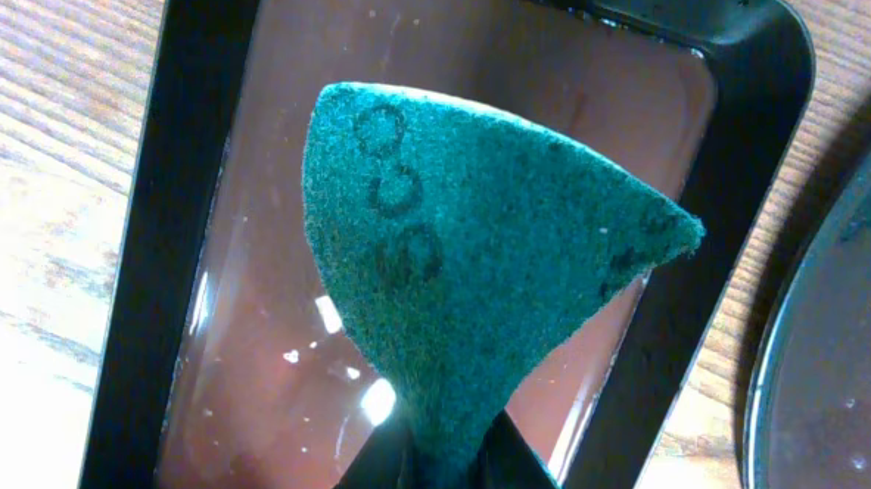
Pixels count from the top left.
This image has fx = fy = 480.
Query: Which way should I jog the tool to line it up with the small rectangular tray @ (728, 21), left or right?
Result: The small rectangular tray @ (728, 21)? right.
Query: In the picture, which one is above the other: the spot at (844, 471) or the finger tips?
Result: The finger tips appear above the spot at (844, 471) in the picture.
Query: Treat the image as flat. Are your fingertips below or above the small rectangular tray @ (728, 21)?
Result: In the image, the fingertips are below the small rectangular tray @ (728, 21).
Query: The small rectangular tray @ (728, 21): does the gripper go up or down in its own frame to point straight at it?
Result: You'd move up.
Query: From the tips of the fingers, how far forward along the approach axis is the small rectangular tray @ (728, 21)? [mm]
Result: Something like 98 mm.
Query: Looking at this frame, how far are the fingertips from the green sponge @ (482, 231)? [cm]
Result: It measures 5 cm.
